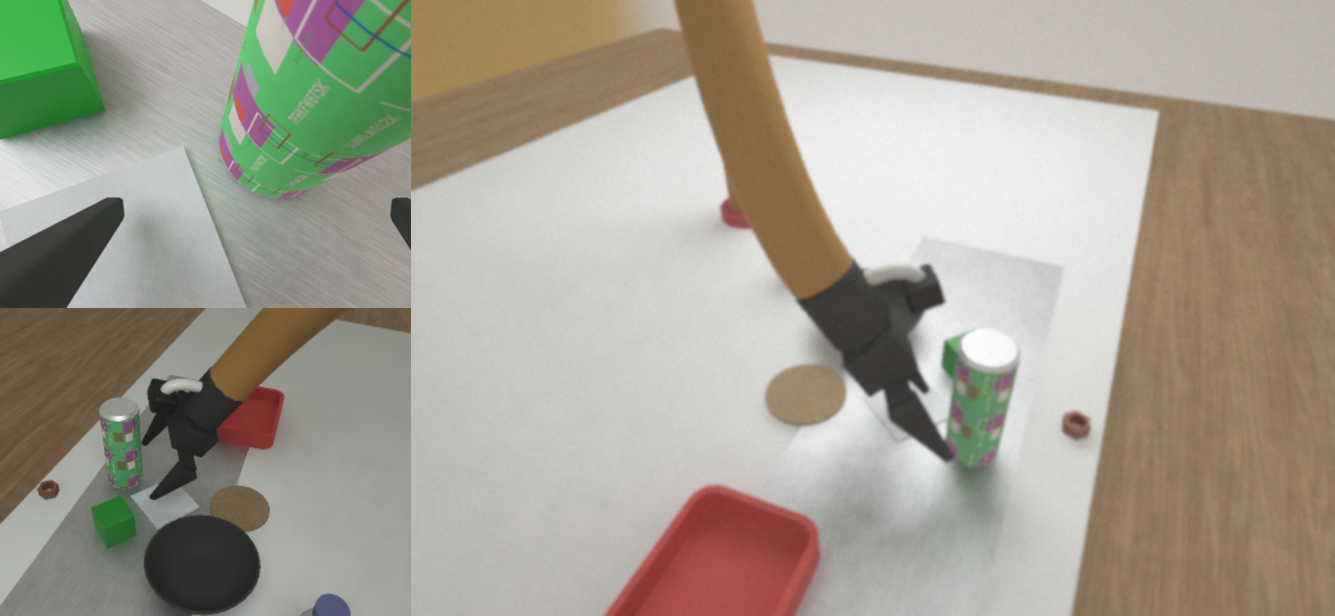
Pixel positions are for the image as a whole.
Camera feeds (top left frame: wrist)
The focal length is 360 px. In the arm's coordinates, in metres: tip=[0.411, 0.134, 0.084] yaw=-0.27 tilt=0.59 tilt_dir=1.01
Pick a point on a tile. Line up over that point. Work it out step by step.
Tile: pixel (148, 241)
Spot straight below the gripper: (246, 215)
Gap right in the image ~ -0.040 m
Gap up in the image ~ -0.011 m
Image right, in the arm's axes = (cos(yaw), sin(yaw)) = (cos(-0.27), sin(-0.27)) = (0.964, -0.267)
Image up, in the arm's axes = (-sin(yaw), cos(yaw)) = (0.267, 0.964)
Move = gap right * image right + gap up * image up = -0.040 * (0.964, -0.267) + (-0.011) * (0.267, 0.964) = (-0.041, 0.000) m
New position = tip + move = (0.411, 0.134) + (-0.041, 0.000) = (0.370, 0.134) m
Distance to move = sqrt((-0.041)**2 + 0.000**2) = 0.041 m
Already lined up (within 0.02 m)? 0.041 >= 0.02, so no
